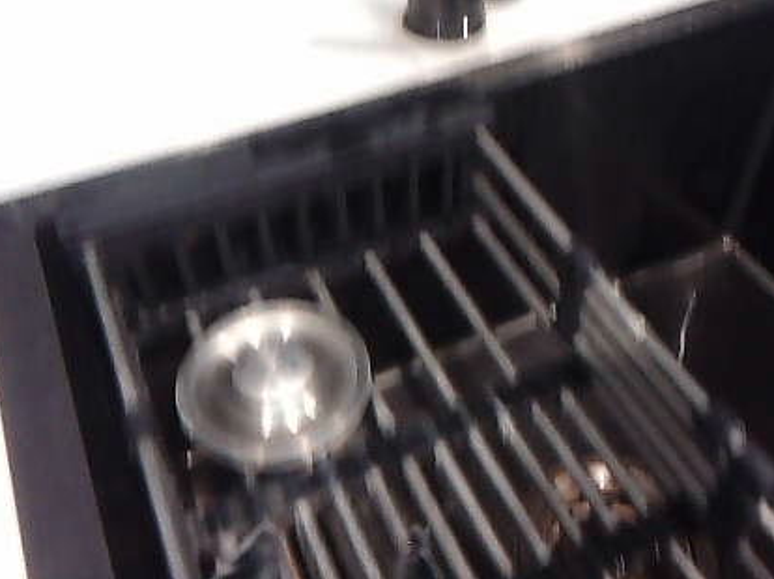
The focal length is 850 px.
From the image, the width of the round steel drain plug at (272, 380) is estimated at 3 inches.
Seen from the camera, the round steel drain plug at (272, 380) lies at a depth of 15 inches.
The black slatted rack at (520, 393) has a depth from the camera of 15 inches.
